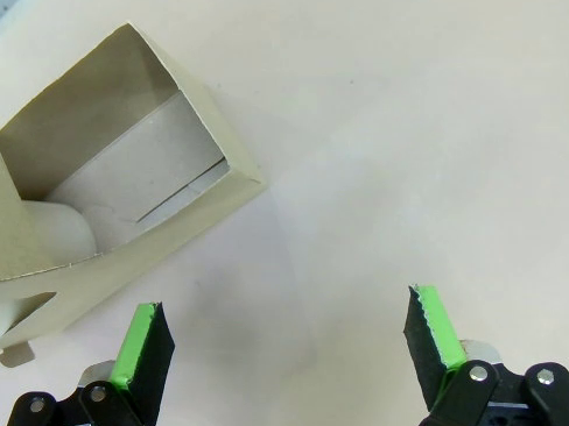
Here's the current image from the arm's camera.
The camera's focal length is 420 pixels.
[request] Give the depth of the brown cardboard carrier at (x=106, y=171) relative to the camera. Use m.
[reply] 0.260 meters
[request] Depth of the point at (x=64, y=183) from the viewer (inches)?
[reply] 10.3 inches
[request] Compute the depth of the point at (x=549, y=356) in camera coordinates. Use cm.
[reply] 21.6 centimeters
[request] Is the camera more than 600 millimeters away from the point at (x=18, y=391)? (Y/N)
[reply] N
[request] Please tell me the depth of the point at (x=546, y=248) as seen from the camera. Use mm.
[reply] 221 millimeters
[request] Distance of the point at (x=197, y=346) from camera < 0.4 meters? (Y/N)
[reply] Y
